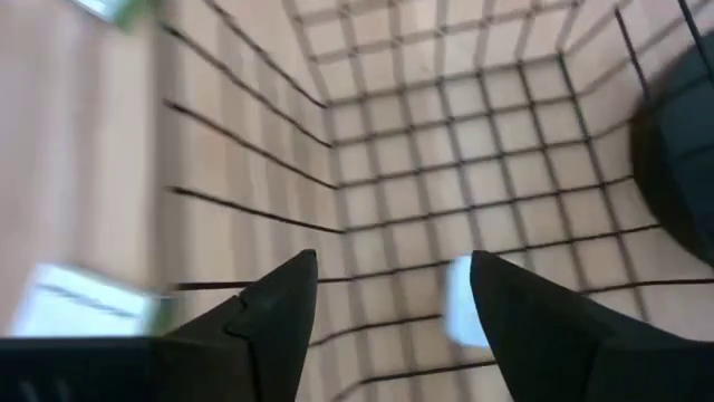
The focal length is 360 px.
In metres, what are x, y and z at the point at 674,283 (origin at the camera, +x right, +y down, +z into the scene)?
(0.172, 0.043, 0.194)

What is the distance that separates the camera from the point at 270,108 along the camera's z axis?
0.250 metres

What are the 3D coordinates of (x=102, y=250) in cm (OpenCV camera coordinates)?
(-17.4, 3.2, 24.3)

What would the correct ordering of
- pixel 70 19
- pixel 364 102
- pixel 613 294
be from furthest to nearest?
pixel 70 19 > pixel 364 102 > pixel 613 294

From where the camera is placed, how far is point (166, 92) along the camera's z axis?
26.4 centimetres

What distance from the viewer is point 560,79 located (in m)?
0.227

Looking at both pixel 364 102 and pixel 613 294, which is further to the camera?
pixel 364 102

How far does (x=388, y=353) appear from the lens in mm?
205

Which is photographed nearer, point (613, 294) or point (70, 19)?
point (613, 294)

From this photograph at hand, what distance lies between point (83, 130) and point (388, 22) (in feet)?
0.781

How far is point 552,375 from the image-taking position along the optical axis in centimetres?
6.8

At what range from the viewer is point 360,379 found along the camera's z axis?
0.204 meters

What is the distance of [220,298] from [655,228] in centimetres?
25.9

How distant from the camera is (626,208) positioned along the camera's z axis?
8.09 inches

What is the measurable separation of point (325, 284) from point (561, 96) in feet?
0.615

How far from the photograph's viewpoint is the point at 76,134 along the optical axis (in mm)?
267

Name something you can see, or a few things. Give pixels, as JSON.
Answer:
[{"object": "small white block", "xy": [463, 302]}]

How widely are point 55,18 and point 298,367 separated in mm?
368
